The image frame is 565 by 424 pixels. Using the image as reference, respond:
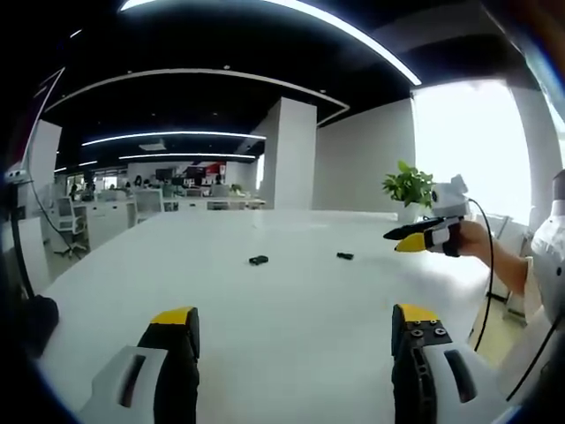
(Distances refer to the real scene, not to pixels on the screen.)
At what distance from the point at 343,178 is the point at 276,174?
1.269 metres

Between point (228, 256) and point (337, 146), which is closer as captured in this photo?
point (228, 256)

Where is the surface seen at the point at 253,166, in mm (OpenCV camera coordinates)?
(-1045, -1576, 5119)

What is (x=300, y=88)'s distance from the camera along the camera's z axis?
2.493 m

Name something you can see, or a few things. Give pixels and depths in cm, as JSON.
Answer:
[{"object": "potted plant", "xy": [410, 187], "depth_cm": 90.9}]

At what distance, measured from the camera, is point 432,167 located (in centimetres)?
188.9

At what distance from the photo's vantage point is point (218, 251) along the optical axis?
337 mm

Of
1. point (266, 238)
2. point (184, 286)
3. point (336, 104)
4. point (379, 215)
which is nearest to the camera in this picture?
point (184, 286)

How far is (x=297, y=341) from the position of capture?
133mm

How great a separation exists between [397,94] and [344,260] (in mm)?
3186

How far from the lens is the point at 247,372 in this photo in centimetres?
9.5

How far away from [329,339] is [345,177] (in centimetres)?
343.2

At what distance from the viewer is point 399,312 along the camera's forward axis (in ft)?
0.280

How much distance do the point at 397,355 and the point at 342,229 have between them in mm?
596

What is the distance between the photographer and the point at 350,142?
3.139 m

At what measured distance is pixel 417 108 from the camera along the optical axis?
191.0cm

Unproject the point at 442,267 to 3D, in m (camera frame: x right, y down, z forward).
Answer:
(0.315, 0.094, 0.282)

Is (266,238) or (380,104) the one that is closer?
(266,238)
